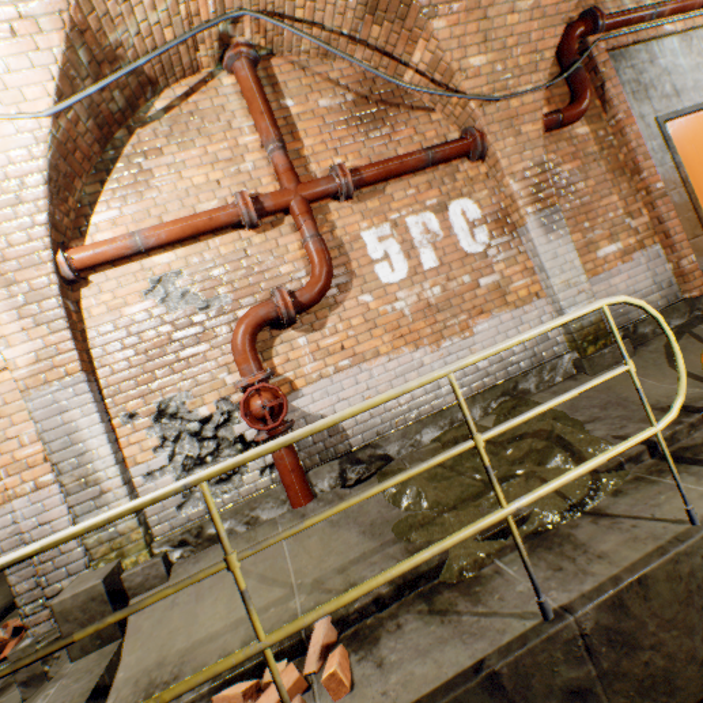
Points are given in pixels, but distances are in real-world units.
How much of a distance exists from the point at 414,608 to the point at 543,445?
1626 mm

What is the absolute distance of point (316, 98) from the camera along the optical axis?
453 centimetres

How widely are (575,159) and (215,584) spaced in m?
5.79

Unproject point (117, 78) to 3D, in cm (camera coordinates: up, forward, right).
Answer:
(215, 340, -183)

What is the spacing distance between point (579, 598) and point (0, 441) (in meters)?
4.29

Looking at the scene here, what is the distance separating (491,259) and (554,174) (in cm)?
137

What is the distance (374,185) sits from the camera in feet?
15.0

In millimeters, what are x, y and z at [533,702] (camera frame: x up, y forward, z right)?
(-1597, 2021, 835)

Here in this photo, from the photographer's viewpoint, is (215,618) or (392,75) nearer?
(215,618)

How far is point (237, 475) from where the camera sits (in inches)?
160

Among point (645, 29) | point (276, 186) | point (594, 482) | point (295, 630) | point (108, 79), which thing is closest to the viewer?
point (295, 630)

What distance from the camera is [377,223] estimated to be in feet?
14.9

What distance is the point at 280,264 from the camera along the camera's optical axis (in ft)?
14.1

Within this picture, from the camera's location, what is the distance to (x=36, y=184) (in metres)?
3.44

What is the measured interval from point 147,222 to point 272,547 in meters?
3.13

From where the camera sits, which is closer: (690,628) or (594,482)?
(690,628)

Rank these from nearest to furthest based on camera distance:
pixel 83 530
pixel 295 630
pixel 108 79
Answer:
pixel 83 530 → pixel 295 630 → pixel 108 79

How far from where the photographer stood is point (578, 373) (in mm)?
4647

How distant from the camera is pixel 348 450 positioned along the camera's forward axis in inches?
168

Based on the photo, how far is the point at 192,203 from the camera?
420cm

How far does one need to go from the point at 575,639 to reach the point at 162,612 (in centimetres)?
288

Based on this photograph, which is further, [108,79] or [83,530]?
[108,79]

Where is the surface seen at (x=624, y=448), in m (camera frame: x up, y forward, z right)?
(-0.51, 2.30, 1.46)
